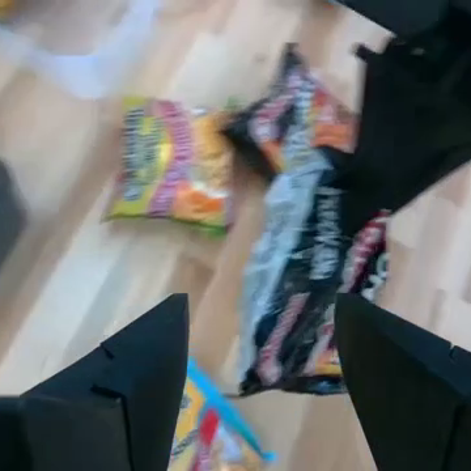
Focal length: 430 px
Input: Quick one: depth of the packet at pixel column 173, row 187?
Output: 37.4 cm from the camera.
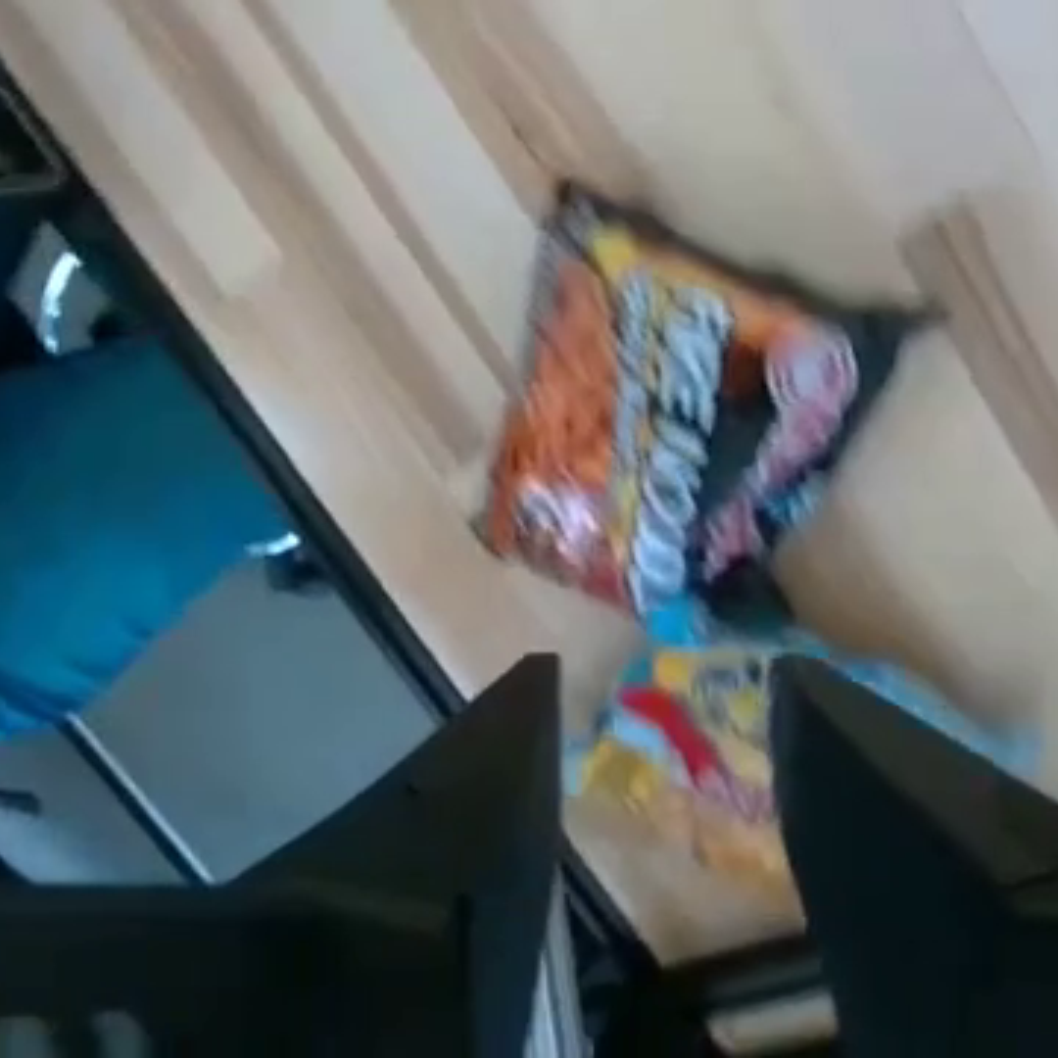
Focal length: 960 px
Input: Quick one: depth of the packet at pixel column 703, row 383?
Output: 26.1 cm from the camera.
